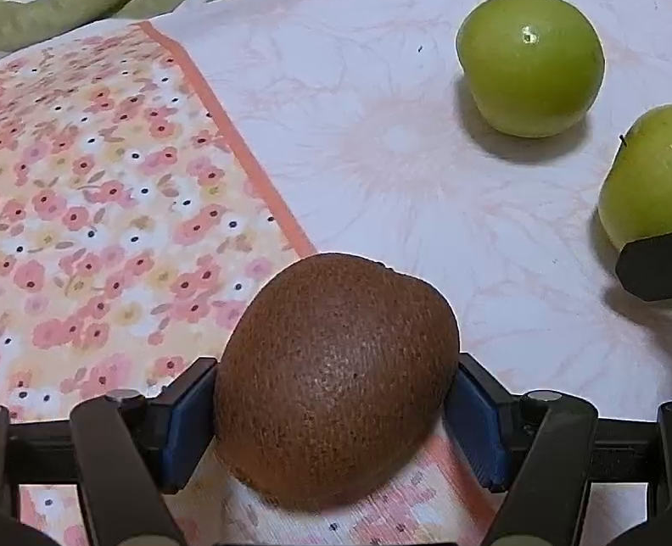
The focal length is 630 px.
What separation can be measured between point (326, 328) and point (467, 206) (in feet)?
0.30

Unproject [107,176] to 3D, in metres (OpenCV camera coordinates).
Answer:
(-0.081, -0.033, 0.214)

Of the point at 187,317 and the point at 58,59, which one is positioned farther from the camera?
the point at 58,59

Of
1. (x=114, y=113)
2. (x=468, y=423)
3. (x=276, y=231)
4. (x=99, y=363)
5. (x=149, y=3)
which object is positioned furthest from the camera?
(x=149, y=3)

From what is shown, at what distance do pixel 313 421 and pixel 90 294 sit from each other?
0.10 metres

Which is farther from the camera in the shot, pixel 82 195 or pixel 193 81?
pixel 193 81

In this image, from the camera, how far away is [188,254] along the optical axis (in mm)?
199

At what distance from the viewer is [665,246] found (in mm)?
153

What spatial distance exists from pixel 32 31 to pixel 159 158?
43.4 cm

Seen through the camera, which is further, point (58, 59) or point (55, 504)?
point (58, 59)

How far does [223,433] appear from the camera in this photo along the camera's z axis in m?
0.14

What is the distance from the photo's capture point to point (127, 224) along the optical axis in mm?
205

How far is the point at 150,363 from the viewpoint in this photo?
0.18 meters

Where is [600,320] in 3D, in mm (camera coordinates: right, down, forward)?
(82, 16, 184)

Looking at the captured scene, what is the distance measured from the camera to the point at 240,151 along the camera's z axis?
0.22 meters

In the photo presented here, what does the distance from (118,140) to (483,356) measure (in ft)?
0.49

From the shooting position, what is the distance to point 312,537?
155mm

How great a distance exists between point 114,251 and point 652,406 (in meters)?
0.18

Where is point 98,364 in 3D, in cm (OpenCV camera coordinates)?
(-7.1, 2.8, 17.9)

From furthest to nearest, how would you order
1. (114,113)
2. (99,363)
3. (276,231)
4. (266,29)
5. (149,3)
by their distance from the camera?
(149,3) > (266,29) > (114,113) > (276,231) > (99,363)

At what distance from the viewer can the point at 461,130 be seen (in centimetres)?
22.4

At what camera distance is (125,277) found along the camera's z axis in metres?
0.20

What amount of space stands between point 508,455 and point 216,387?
0.07 meters
